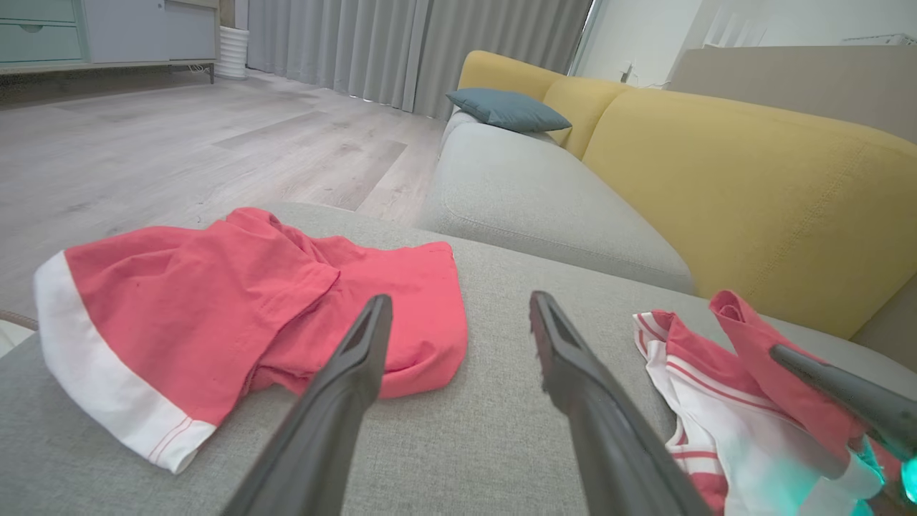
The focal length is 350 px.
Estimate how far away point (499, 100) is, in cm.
165.3
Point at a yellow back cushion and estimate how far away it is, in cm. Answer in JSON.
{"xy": [771, 188], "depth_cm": 62.2}
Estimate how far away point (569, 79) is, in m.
2.23
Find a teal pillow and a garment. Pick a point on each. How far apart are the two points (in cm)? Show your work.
Teal pillow: pixel (507, 110), depth: about 160.6 cm
Garment: pixel (192, 316), depth: about 19.7 cm
Difference across the image: about 86.4 cm
Depth difference = 160.6 - 19.7 = 140.9 cm
Straight-line distance = sqrt(difference across the image^2 + depth difference^2) = sqrt(86.4^2 + 140.9^2) = 165.3 cm
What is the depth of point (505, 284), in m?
0.38
